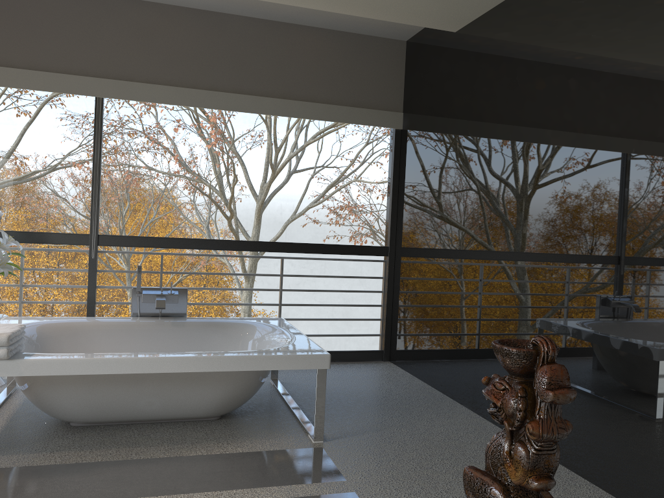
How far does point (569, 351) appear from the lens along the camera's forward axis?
3.08 m

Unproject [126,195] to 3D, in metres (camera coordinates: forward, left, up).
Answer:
(35.67, 12.77, 2.96)

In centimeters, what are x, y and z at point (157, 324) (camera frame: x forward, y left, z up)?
(409, 124, -58)

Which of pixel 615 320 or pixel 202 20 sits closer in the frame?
pixel 615 320

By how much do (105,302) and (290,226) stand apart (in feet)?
9.29

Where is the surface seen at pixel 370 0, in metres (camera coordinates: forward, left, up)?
(3.91, -0.26, 1.65)

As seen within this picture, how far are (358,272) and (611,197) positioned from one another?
15.0 ft

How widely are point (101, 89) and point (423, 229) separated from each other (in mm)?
2851

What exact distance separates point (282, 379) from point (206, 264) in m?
29.9

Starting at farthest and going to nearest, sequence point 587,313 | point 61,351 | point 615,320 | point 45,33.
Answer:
1. point 45,33
2. point 61,351
3. point 587,313
4. point 615,320

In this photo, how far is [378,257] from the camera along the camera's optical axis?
292 inches

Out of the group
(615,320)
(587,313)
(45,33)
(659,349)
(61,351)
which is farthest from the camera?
(45,33)

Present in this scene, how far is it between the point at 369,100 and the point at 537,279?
8.46 feet

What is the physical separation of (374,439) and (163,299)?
1796 mm

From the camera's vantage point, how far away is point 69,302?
7.48m

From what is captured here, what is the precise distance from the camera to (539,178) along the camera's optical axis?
339 cm

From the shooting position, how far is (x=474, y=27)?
13.7ft

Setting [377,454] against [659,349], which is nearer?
[659,349]

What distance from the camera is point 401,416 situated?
3797 mm

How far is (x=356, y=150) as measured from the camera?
7504 millimetres

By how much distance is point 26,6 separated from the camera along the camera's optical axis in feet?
14.5

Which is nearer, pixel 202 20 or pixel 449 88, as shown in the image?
pixel 449 88

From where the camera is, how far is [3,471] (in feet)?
8.85
